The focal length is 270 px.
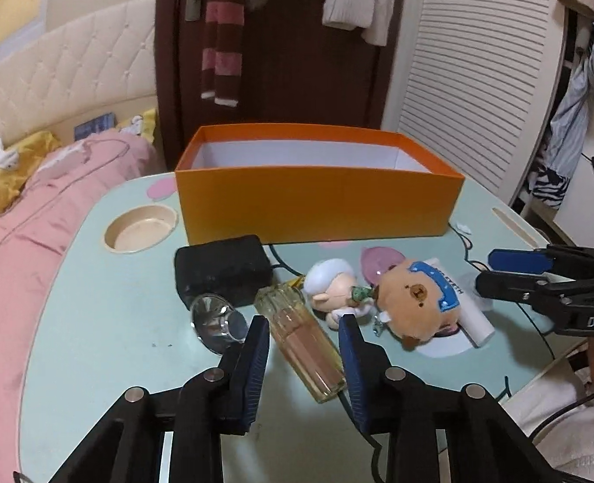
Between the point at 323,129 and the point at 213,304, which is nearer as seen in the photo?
the point at 213,304

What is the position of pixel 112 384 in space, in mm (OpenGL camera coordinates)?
(-105, -79, -110)

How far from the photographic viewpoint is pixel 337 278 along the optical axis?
0.479 feet

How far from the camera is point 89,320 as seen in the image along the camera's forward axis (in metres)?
0.139

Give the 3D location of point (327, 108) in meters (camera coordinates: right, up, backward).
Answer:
(0.104, 0.469, -0.867)

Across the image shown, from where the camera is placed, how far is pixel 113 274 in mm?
174

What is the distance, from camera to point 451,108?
2.101ft

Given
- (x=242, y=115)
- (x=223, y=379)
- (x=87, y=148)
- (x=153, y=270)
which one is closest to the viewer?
(x=223, y=379)

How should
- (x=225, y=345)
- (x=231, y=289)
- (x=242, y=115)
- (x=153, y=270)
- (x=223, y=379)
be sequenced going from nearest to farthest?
(x=223, y=379), (x=225, y=345), (x=231, y=289), (x=153, y=270), (x=242, y=115)

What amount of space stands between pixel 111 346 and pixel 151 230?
12.8 cm

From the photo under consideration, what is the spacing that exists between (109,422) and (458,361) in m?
0.181

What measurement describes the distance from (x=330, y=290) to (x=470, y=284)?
0.140m

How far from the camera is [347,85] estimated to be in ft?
2.695

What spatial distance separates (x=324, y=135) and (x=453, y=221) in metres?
0.176

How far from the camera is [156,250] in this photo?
199mm

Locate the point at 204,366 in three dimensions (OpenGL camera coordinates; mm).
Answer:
(-51, -67, -130)

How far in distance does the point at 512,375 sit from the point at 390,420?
0.143 meters

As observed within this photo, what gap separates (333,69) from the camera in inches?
30.43

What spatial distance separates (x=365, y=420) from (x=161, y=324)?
13.4 cm

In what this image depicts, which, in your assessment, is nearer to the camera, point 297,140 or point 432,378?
point 432,378

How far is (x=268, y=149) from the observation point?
283 millimetres

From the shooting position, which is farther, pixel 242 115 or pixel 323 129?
pixel 242 115

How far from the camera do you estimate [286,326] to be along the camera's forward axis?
133mm
